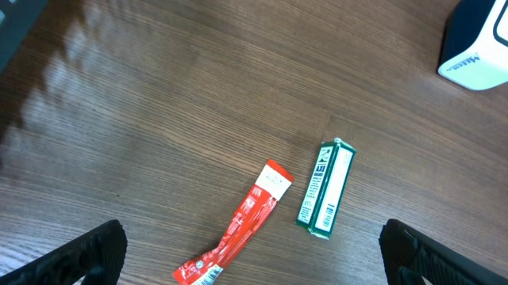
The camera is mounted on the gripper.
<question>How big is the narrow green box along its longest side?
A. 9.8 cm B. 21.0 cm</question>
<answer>A.</answer>
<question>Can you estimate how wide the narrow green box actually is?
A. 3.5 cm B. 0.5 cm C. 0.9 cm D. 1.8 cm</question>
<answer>A.</answer>
